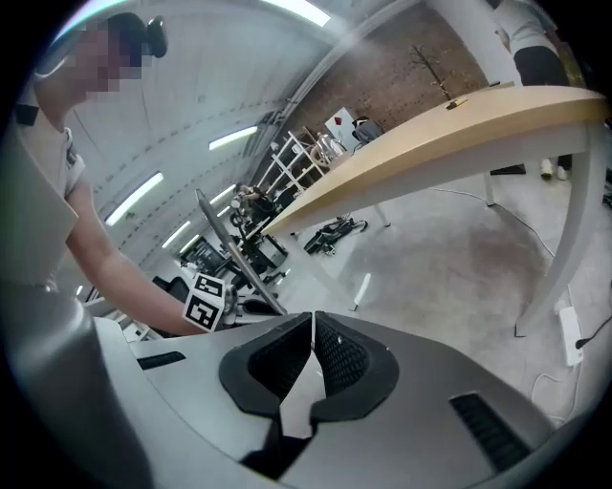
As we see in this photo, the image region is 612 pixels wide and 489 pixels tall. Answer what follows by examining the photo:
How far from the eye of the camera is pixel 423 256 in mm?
799

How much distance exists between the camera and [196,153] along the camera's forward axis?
7.445ft

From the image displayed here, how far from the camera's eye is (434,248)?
0.768 meters

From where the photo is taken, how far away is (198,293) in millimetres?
188

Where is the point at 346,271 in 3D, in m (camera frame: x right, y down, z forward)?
(0.302, 0.239, 1.213)

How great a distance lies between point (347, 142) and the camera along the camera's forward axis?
2.408 metres

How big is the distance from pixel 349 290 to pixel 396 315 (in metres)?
0.407

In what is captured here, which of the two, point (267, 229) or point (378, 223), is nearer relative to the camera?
point (267, 229)

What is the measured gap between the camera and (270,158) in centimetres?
425.8

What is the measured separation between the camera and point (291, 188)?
13.904 feet

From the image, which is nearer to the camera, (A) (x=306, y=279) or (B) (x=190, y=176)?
(A) (x=306, y=279)

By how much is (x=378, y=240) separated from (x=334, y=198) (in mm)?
1106

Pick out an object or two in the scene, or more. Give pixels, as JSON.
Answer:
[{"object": "tilted handle", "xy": [235, 253]}]

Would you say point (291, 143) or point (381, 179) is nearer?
point (381, 179)

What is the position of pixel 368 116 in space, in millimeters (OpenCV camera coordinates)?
(1163, -2600, 2265)

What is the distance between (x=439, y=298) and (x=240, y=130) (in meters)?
3.697

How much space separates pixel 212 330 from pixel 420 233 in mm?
1265

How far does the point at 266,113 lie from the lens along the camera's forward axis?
8.737 ft
